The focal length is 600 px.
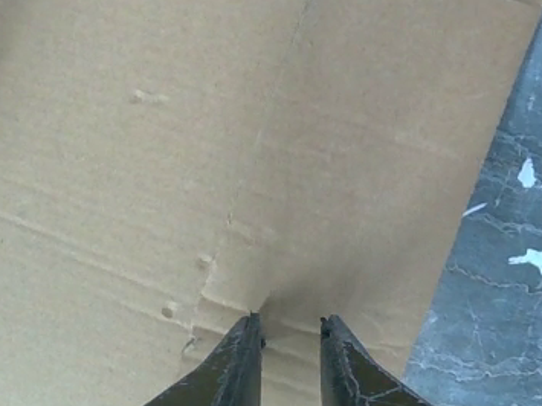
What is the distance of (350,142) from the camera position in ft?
0.549

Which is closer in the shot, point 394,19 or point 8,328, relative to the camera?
point 394,19

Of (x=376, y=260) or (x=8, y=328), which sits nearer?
(x=376, y=260)

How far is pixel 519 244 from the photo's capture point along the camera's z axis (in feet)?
0.545

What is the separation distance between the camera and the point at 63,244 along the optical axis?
18.9 cm

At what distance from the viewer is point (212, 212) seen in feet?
0.585

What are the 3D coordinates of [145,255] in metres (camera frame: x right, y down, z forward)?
(-0.038, 0.016, 0.184)

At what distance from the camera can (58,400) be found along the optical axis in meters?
0.192

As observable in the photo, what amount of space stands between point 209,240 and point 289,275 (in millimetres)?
26

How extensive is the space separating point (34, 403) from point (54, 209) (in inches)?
2.56

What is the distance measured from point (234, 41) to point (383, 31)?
41 mm

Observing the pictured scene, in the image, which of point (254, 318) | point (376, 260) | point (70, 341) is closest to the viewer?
point (254, 318)

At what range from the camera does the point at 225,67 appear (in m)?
0.171

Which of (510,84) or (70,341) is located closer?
(510,84)

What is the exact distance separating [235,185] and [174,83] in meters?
0.034

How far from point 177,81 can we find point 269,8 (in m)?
0.033

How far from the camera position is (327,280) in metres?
0.173

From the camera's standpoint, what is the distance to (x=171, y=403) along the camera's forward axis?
0.089 meters

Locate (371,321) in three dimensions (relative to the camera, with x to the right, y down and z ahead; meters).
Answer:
(0.030, 0.035, 0.173)

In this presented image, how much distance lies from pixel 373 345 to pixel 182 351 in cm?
5.9

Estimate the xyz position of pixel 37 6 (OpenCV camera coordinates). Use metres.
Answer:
(-0.068, -0.057, 0.183)

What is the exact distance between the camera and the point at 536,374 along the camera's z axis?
17.4 cm

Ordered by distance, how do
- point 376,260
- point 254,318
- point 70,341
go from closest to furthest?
point 254,318 → point 376,260 → point 70,341
